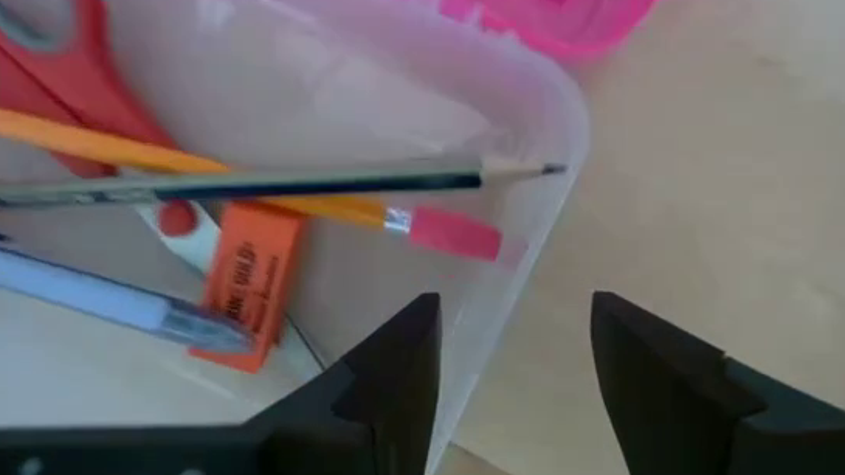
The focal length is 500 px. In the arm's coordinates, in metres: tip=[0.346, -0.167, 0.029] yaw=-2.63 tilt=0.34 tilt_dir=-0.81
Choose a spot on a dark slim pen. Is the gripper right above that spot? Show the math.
Dark slim pen: at (279, 185)
Spot straight below the gripper: (522, 292)
Offset right in the picture ≈ -0.065 m
Offset up in the picture ≈ 0.030 m
Picture right, in the arm's axes = (cos(yaw), sin(yaw)) = (cos(-2.63), sin(-2.63)) = (-0.872, -0.490)
Picture up, in the arm's axes = (-sin(yaw), cos(yaw)) = (0.490, -0.872)
Move = offset right × picture right + offset up × picture up = -0.065 × (-0.872, -0.490) + 0.030 × (0.490, -0.872) = (0.071, 0.006) m
Goal = tip + move = (0.346, -0.167) + (0.071, 0.006) = (0.417, -0.161) m
Length of the move = √(0.071² + 0.006²) = 0.071 m
Lined up (within 0.02 m)? 0.071 ≥ 0.02, so no
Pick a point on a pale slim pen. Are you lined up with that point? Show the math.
Pale slim pen: at (100, 301)
Spot straight below the gripper: (522, 292)
Offset right in the picture ≈ -0.108 m
Offset up in the picture ≈ -0.001 m
Picture right, in the arm's axes = (cos(yaw), sin(yaw)) = (cos(-2.63), sin(-2.63)) = (-0.872, -0.490)
Picture up, in the arm's axes = (-sin(yaw), cos(yaw)) = (0.490, -0.872)
Move = offset right × picture right + offset up × picture up = -0.108 × (-0.872, -0.490) + (-0.001) × (0.490, -0.872) = (0.094, 0.054) m
Goal = tip + move = (0.346, -0.167) + (0.094, 0.054) = (0.440, -0.113) m
Length of the move = √(0.094² + 0.054²) = 0.108 m
Lined up (within 0.02 m)? 0.108 ≥ 0.02, so no
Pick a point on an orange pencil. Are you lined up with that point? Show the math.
Orange pencil: at (217, 171)
Spot straight below the gripper: (522, 292)
Offset right in the picture ≈ -0.081 m
Offset up in the picture ≈ 0.033 m
Picture right, in the arm's axes = (cos(yaw), sin(yaw)) = (cos(-2.63), sin(-2.63)) = (-0.872, -0.490)
Picture up, in the arm's axes = (-sin(yaw), cos(yaw)) = (0.490, -0.872)
Move = offset right × picture right + offset up × picture up = -0.081 × (-0.872, -0.490) + 0.033 × (0.490, -0.872) = (0.087, 0.011) m
Goal = tip + move = (0.346, -0.167) + (0.087, 0.011) = (0.433, -0.156) m
Length of the move = √(0.087² + 0.011²) = 0.088 m
Lined up (within 0.02 m)? 0.088 ≥ 0.02, so no
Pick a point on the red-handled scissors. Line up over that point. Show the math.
Red-handled scissors: at (68, 45)
Spot straight below the gripper: (522, 292)
Offset right in the picture ≈ -0.123 m
Offset up in the picture ≈ 0.068 m
Picture right, in the arm's axes = (cos(yaw), sin(yaw)) = (cos(-2.63), sin(-2.63)) = (-0.872, -0.490)
Picture up, in the arm's axes = (-sin(yaw), cos(yaw)) = (0.490, -0.872)
Move = offset right × picture right + offset up × picture up = -0.123 × (-0.872, -0.490) + 0.068 × (0.490, -0.872) = (0.141, 0.001) m
Goal = tip + move = (0.346, -0.167) + (0.141, 0.001) = (0.487, -0.166) m
Length of the move = √(0.141² + 0.001²) = 0.141 m
Lined up before moving (within 0.02 m)? 0.141 ≥ 0.02, so no
